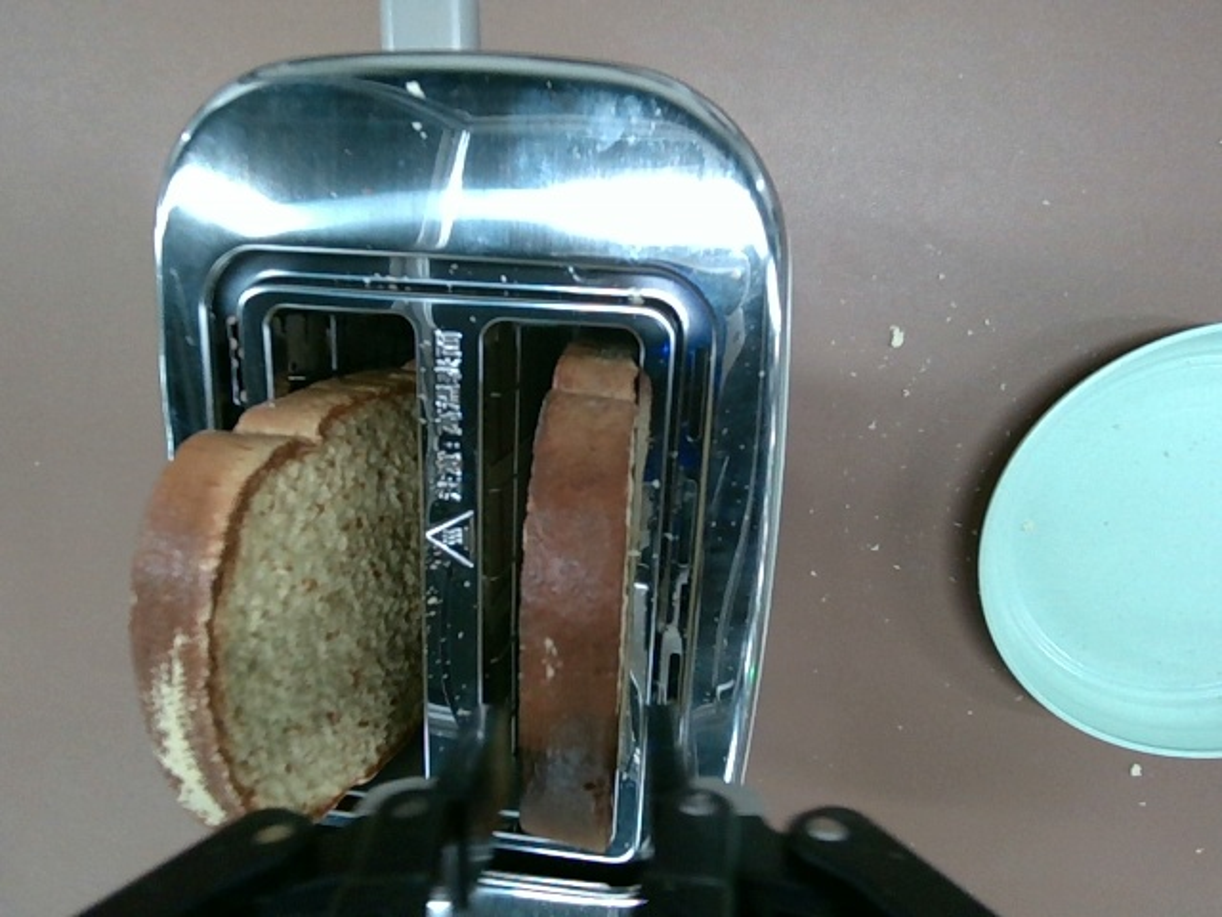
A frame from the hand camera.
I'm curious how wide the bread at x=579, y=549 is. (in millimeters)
19 mm
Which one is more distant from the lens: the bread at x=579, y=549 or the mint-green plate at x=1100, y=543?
the mint-green plate
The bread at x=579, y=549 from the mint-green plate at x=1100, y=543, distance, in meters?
0.309 m
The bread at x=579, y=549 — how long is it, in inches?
4.2 in
